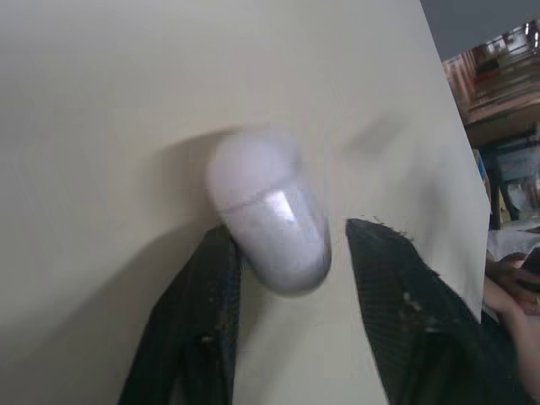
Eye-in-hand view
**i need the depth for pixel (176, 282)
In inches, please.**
about 2.7 in

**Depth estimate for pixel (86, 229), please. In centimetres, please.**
about 7.2 cm

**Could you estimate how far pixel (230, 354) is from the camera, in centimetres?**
about 6.4 cm

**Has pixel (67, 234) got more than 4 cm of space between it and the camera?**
yes

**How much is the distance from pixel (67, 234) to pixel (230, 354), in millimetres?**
about 42 mm

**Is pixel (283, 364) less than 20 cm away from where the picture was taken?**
yes

